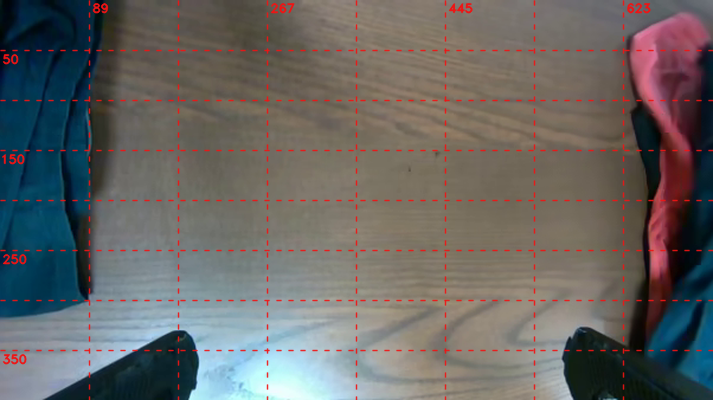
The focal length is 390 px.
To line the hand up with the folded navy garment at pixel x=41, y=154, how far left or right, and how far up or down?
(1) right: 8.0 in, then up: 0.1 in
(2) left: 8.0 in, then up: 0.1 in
2
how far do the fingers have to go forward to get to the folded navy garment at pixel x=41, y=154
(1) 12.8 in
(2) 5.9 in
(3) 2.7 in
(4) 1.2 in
2
